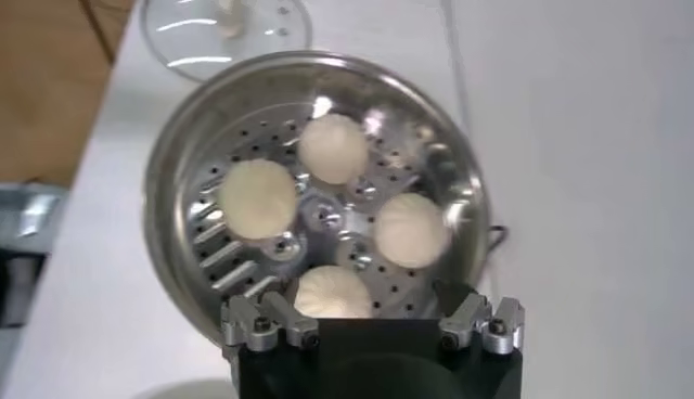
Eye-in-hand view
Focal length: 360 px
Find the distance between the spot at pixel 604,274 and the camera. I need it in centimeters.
58.2 centimeters
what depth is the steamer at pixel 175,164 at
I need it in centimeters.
31.6 centimeters
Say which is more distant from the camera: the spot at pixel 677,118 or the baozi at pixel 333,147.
the spot at pixel 677,118
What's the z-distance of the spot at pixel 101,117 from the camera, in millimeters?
515 millimeters
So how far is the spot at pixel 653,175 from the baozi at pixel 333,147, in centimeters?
70.7 centimeters
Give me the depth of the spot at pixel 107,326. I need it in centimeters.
41.3 centimeters
